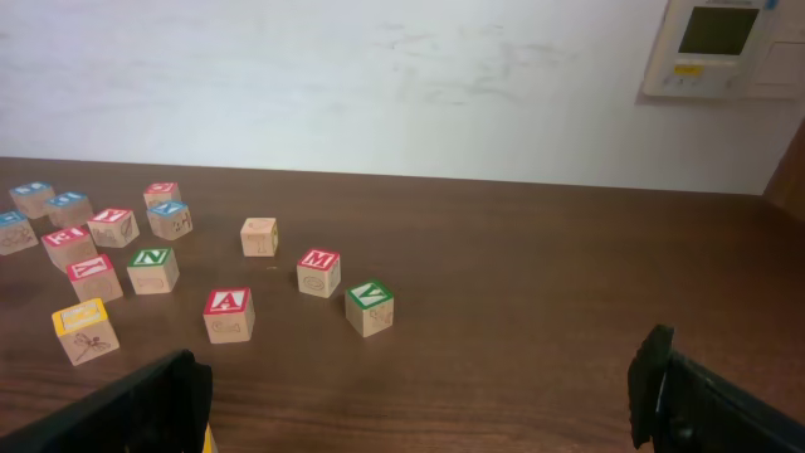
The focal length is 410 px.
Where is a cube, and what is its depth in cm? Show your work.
Location: (84, 332)
Edges: (74, 306), (95, 357)
Span in the image = sqrt((95 - 74)**2 + (357 - 306)**2) = 55 px
Physical span ~ 4.1 cm
Depth = focal length * physical span / span in the image = 410 * 4.1 / 55 = 30.6 cm
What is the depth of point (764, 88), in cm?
54.5
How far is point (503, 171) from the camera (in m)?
0.620
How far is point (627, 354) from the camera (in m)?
0.331
